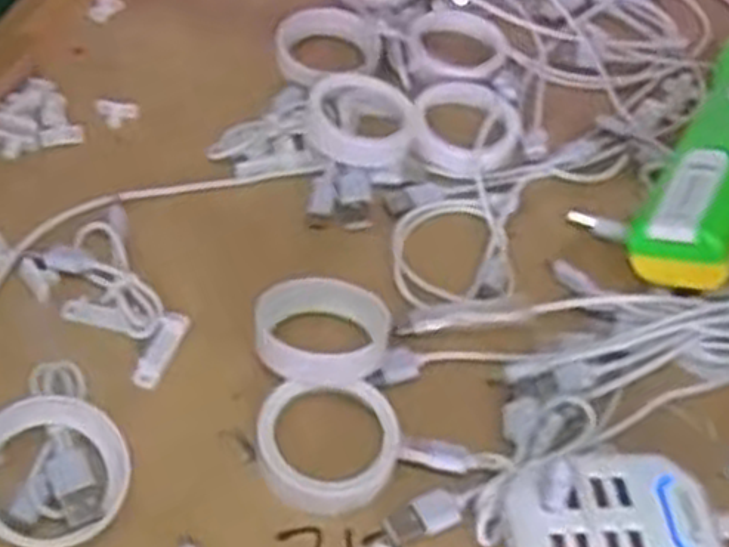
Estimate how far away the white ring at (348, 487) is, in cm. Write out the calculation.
Edges: (255, 440), (402, 440)
Real span ≈ 5.5 cm
Apparent span = 402 - 255 = 147 px
Focal length ≈ 1090 px
Distance = focal length × real span / apparent span = 1090 × 5.5 / 147 = 40.8 cm
